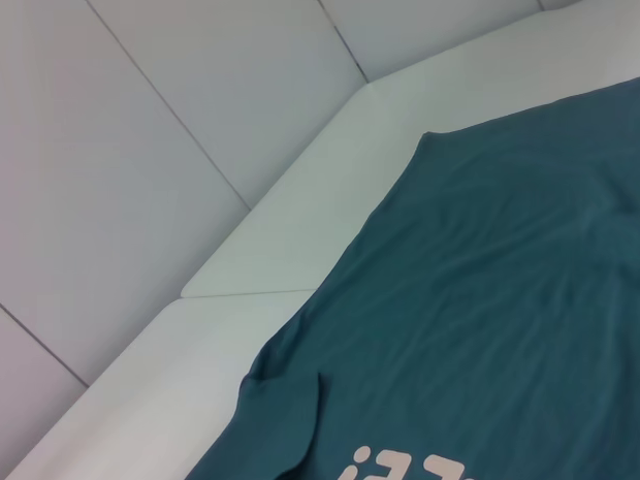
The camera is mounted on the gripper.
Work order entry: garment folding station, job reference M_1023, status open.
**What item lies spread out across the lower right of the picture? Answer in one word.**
Shirt

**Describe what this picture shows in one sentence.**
A dark teal garment with pale printed characters lies spread on a white surface beside a pale, panelled wall.

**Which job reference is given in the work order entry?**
M_1023

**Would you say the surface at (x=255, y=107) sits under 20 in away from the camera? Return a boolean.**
false

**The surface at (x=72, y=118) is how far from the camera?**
The picture puts the surface at (x=72, y=118) at a depth of 35.1 in.

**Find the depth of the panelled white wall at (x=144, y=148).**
The panelled white wall at (x=144, y=148) is at a depth of 37.8 in.

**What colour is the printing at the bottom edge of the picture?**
Off-white or cream

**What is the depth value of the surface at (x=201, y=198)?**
The camera sees the surface at (x=201, y=198) at a depth of 40.2 in.

